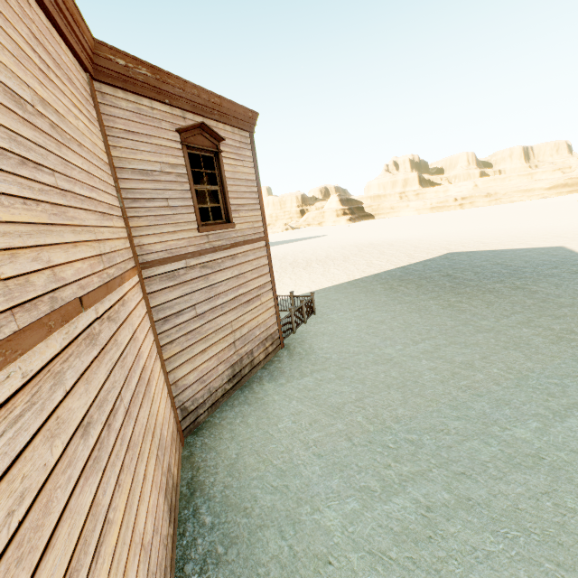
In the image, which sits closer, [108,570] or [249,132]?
[108,570]

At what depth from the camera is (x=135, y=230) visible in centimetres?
508

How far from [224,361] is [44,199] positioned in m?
5.44

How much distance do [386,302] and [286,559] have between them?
10.6 meters

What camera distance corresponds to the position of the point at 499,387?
630 cm

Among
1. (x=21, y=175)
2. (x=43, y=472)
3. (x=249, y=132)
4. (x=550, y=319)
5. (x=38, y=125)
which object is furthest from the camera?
(x=550, y=319)

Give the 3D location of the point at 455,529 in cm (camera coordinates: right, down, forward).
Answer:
(216, 311, 374)

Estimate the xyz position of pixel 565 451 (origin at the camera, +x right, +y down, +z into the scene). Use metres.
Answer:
(4.43, 2.59, 4.62)

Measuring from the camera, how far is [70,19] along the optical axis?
3.57 metres

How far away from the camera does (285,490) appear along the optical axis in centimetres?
459

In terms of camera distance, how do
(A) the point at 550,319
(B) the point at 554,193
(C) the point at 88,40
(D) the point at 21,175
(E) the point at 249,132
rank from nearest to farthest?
(D) the point at 21,175 → (C) the point at 88,40 → (E) the point at 249,132 → (A) the point at 550,319 → (B) the point at 554,193

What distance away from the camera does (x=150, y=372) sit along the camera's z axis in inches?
177

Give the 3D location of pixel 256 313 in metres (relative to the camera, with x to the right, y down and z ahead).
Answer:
(-0.95, 0.72, 8.32)

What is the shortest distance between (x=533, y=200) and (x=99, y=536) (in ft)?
336

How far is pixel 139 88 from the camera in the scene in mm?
5066

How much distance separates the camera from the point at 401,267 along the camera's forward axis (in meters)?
19.3

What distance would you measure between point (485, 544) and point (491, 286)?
12.1 meters

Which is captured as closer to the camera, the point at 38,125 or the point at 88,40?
the point at 38,125

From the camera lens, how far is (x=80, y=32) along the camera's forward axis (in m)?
3.87

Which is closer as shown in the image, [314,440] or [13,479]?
[13,479]

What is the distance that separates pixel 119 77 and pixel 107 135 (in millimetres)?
1025

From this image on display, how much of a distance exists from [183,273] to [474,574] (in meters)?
6.22

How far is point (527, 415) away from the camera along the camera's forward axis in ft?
17.8
